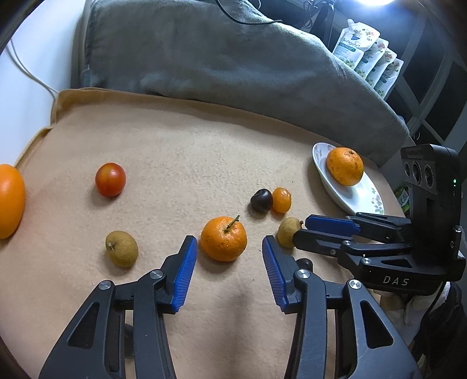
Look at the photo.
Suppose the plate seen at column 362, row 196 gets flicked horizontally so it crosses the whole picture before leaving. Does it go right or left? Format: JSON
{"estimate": "left"}

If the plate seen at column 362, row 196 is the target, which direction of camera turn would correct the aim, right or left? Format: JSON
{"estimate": "right"}

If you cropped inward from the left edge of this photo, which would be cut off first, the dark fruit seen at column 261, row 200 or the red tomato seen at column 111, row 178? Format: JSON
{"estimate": "the red tomato"}

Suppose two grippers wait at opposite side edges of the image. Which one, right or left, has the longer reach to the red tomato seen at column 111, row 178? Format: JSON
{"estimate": "right"}

